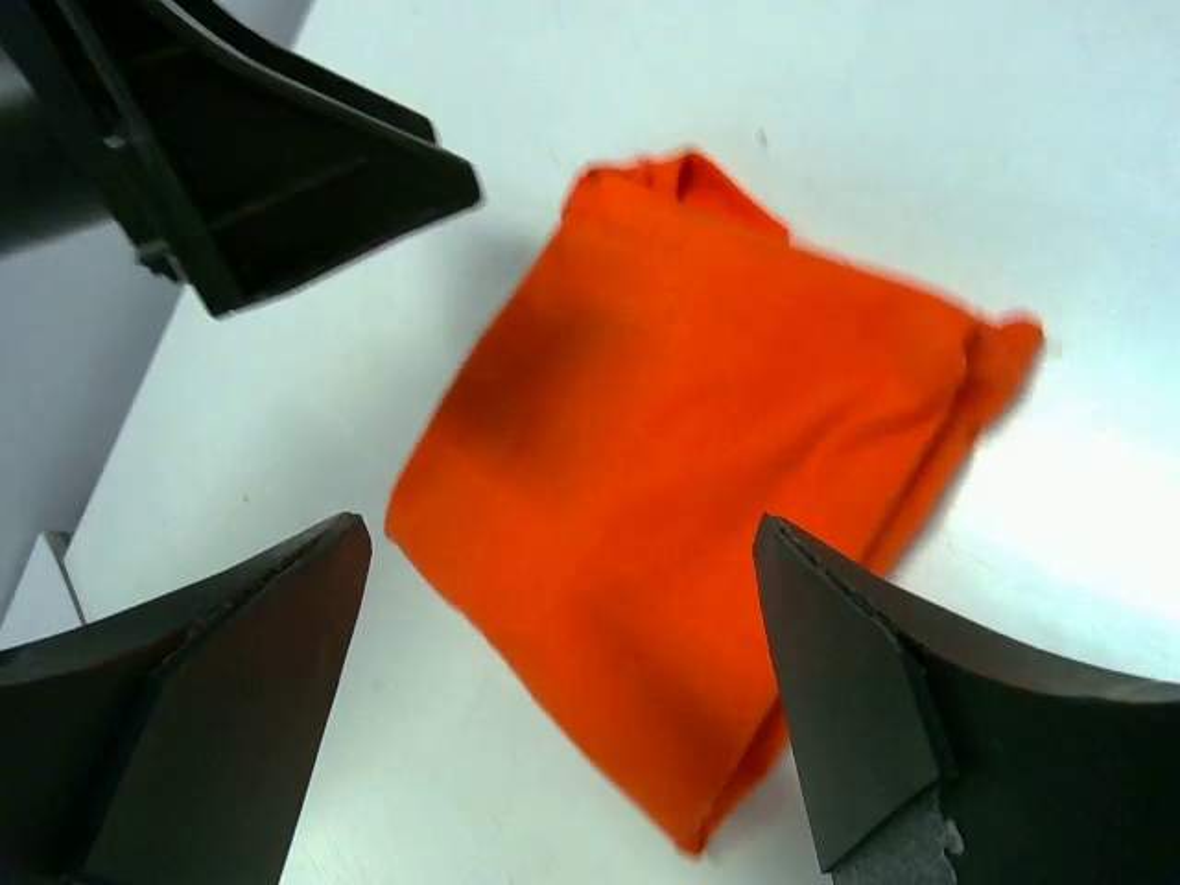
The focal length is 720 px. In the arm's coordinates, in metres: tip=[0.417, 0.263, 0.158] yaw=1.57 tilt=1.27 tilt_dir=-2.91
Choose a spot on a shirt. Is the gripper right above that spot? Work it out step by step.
Shirt: pixel (701, 480)
Going straight down, the gripper lands at: (806, 598)
Offset right in the picture: about -0.028 m
Offset up in the picture: about 0.043 m
Picture right, in the arm's axes = (cos(yaw), sin(yaw)) = (cos(1.57), sin(1.57)) = (0.001, 1.000)
Picture up, in the arm's axes = (-sin(yaw), cos(yaw)) = (-1.000, 0.001)
Move = offset right * picture right + offset up * picture up = -0.028 * (0.001, 1.000) + 0.043 * (-1.000, 0.001) = (-0.043, -0.028) m
Goal = tip + move = (0.417, 0.263) + (-0.043, -0.028) = (0.374, 0.235) m
Distance to move = sqrt((-0.043)^2 + (-0.028)^2) = 0.051 m
Lined up (within 0.02 m)? 0.051 >= 0.02, so no
